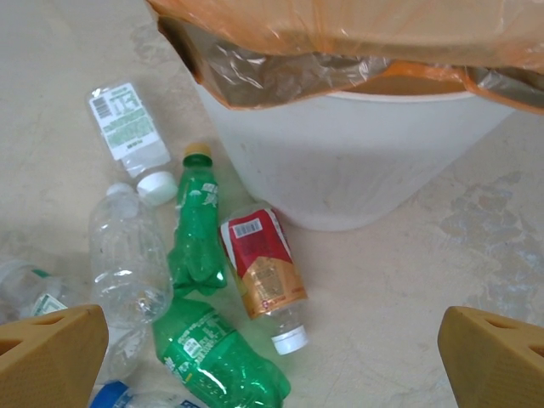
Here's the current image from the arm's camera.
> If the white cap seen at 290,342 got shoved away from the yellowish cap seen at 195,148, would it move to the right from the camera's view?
Yes.
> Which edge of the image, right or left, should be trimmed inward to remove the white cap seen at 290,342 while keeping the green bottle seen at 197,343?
Right.
